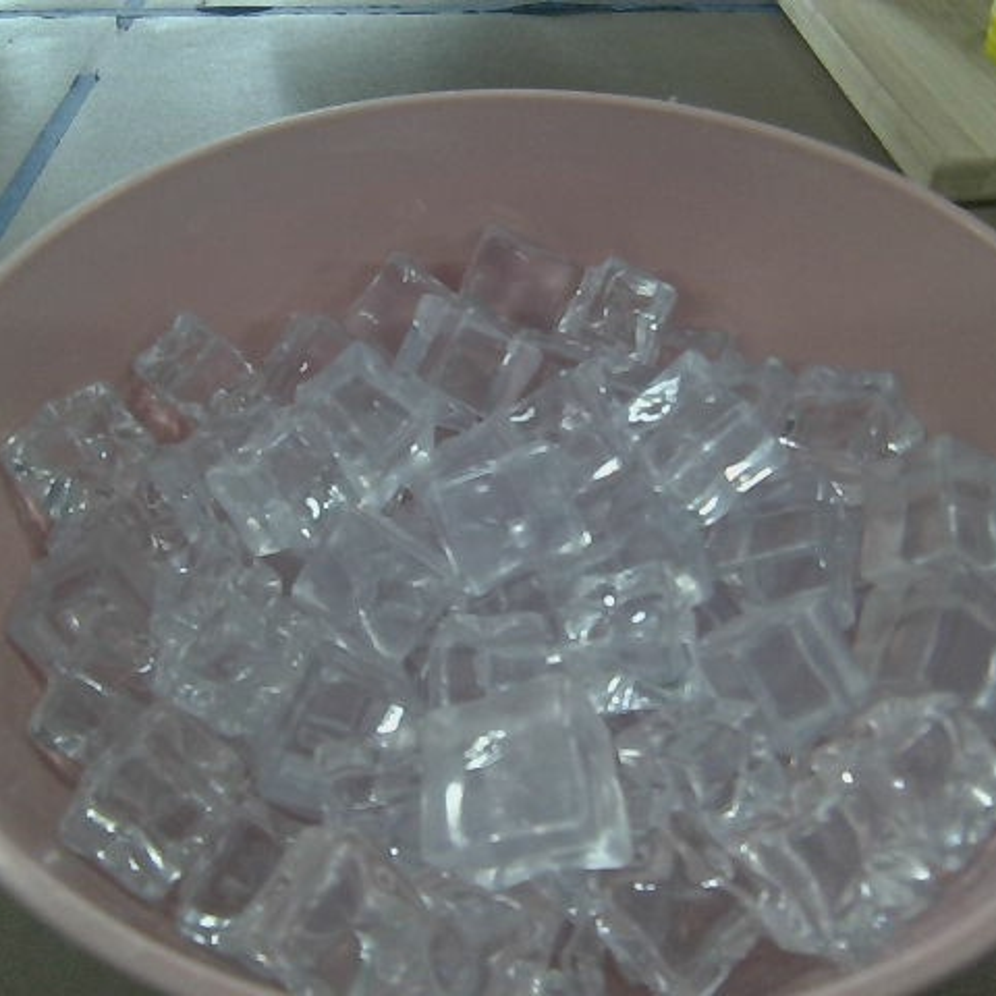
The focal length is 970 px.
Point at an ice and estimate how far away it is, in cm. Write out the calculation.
Position in the image: (501, 824)
Edges: (424, 801), (613, 765)
Size in the image = sqrt((613 - 424)**2 + (801 - 765)**2) = 192 px
True size ~ 2.9 cm
Distance from the camera = focal length * true size / size in the image = 970 * 2.9 / 192 = 14.7 cm
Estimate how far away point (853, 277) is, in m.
0.208
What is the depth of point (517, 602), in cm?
18.1
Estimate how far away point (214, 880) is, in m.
0.135
